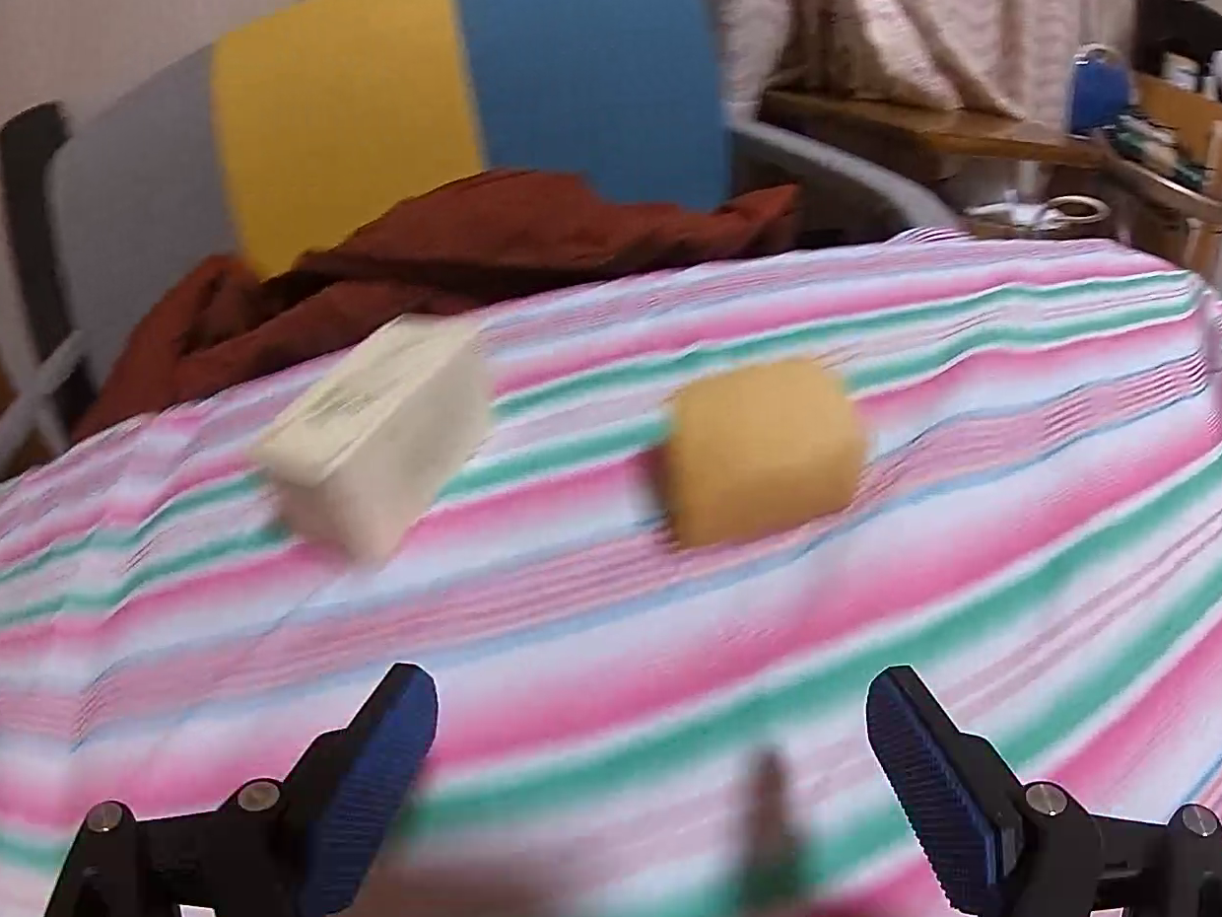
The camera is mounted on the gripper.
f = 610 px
Operator: Tell me if the yellow sponge would slide into a 0.03 metres opening without touching the sides.
Robot: no
Operator: Please compute the straight-line distance between the brown-red garment near x=497, y=236 and the yellow sponge near x=765, y=454. Give it in m.
Robot: about 0.346 metres
Operator: Depth estimate for the brown-red garment near x=497, y=236, please. Give it in m.
Robot: about 0.429 metres
